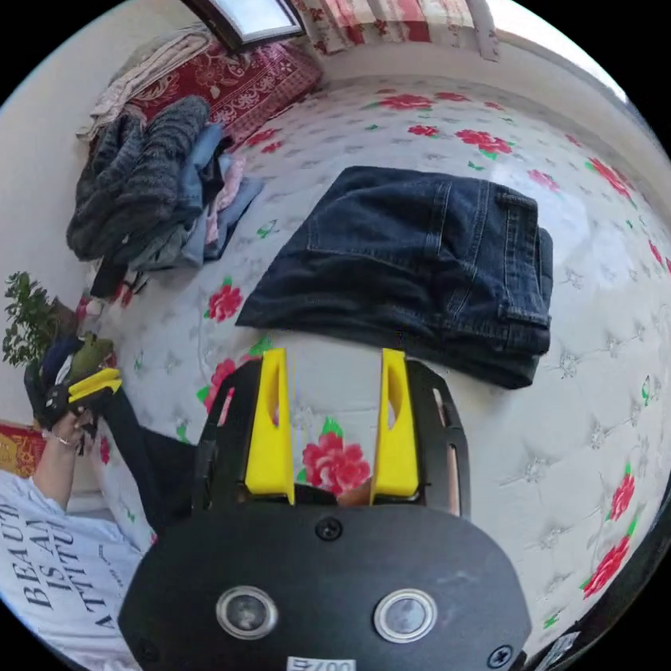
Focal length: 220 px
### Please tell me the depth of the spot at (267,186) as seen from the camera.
44.4 centimeters

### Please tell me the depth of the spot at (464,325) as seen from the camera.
19.6 centimeters

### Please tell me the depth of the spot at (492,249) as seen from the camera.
21.1 centimeters

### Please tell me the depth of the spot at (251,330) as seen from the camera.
30.7 centimeters

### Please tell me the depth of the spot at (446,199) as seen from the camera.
22.6 centimeters

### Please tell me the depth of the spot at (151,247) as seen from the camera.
33.1 centimeters

